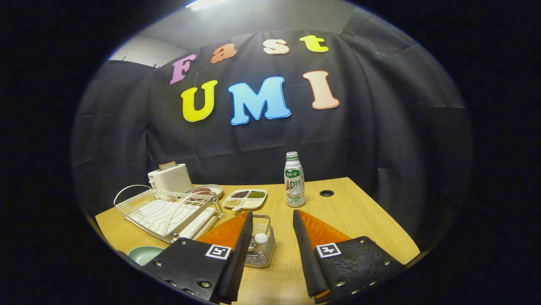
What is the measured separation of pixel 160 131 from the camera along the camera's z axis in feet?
2.51

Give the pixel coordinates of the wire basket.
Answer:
(260, 241)

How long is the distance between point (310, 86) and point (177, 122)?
2.970ft

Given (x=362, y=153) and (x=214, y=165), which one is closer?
(x=362, y=153)

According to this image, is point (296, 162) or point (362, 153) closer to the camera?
point (296, 162)

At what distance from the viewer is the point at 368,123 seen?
0.61m

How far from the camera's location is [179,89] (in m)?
0.74

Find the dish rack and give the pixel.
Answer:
(169, 211)

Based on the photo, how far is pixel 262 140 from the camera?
0.74m

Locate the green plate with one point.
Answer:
[143,253]

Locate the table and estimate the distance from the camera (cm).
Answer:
[359,211], 30.5 cm

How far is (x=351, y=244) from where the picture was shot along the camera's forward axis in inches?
2.43

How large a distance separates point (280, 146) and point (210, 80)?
70.4cm

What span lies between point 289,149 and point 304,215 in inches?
24.15

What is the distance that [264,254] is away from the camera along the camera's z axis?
6.17 inches

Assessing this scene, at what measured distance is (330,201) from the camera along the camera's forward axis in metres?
0.41

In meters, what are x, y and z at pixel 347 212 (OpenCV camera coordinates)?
(0.204, 0.172, 0.321)

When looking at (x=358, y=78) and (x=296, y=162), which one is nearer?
(x=296, y=162)

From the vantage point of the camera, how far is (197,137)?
771 millimetres

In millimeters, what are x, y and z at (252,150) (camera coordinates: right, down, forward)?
(-121, -50, 751)

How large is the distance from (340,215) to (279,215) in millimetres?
176
